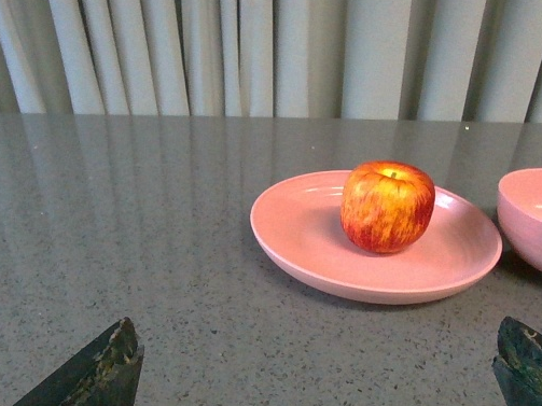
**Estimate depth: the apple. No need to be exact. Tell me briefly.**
0.30 m, roughly.

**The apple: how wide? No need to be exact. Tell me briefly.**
0.07 m, roughly.

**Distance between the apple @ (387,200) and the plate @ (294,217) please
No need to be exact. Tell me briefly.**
Looks like 0.10 m.

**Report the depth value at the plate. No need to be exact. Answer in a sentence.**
It's 0.38 m away.

